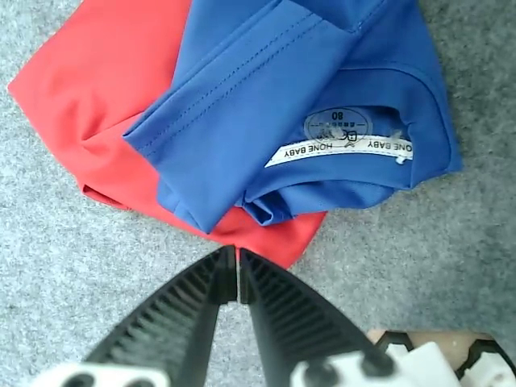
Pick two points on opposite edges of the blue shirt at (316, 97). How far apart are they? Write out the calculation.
Physical size ≈ 16.3 cm
Opposite edges: (130, 129), (441, 76)
Size in pixels = √((441 − 130)² + (129 − 76)²) = 315 px
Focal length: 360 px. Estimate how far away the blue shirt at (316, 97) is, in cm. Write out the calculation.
Depth = focal length × physical size ÷ size in pixels = 360 × 16.3 ÷ 315 = 18.6 cm
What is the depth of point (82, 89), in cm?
20.8
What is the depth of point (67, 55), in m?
0.207
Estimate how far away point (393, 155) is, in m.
0.202
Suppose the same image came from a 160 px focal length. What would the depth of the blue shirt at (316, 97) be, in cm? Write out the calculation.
Depth = focal length × physical size ÷ size in pixels = 160 × 16.3 ÷ 315 = 8.3 cm
